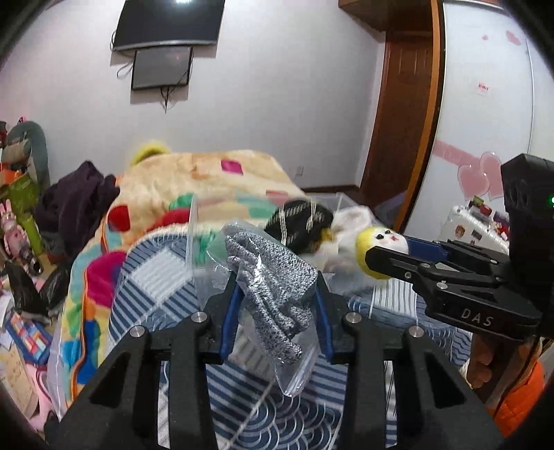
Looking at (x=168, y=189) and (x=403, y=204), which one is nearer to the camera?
(x=168, y=189)

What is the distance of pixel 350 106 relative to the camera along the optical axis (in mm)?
1815

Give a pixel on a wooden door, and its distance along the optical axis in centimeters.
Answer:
[398,104], 162.5 centimeters

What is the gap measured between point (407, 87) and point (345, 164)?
111.9cm

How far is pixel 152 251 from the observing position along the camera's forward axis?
276mm

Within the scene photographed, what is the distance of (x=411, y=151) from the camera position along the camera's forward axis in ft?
5.41

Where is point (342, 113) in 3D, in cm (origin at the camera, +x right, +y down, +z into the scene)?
(63.1, -108.0, 181.8)

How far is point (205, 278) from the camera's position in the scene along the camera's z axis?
17.3 cm

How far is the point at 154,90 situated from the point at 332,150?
1.68m

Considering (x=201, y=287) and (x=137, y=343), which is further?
(x=201, y=287)

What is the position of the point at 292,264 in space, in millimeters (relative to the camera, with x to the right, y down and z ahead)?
(9, 23, 120)

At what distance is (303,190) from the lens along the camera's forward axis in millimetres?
2063

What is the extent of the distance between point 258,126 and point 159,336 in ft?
5.50

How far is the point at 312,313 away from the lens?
10.8 centimetres

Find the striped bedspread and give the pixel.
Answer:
(242,408)

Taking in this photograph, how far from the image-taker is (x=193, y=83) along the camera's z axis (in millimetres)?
1129

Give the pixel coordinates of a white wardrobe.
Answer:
(485, 104)

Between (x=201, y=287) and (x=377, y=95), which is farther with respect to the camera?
(x=377, y=95)

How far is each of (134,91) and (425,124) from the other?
1849mm

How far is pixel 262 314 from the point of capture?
10.2cm
